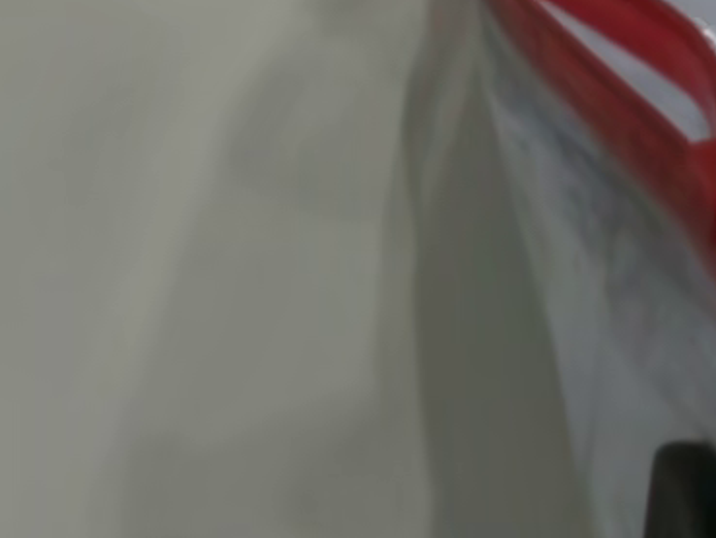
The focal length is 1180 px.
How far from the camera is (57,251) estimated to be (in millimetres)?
240

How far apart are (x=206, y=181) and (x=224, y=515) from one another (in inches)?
2.81

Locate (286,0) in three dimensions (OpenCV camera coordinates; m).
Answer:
(-0.016, -0.061, 0.270)

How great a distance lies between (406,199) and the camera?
249 mm

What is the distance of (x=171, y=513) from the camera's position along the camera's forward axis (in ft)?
0.711

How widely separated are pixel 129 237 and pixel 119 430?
41 millimetres

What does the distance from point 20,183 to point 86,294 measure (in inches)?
1.17

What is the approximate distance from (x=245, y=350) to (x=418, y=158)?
5.7 cm

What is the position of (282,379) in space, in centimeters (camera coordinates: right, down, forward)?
(-1.5, 2.1, 23.0)

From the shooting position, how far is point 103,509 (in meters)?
0.217

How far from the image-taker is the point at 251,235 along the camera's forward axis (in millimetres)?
244

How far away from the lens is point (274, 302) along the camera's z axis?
0.237 metres

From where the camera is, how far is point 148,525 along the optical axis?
0.216 metres

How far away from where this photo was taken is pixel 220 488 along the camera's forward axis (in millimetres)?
219

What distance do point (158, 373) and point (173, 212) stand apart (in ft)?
0.117

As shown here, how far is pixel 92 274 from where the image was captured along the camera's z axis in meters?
0.238

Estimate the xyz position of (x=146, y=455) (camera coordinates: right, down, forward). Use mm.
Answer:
(-40, 35, 222)

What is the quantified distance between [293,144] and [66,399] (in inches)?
2.82
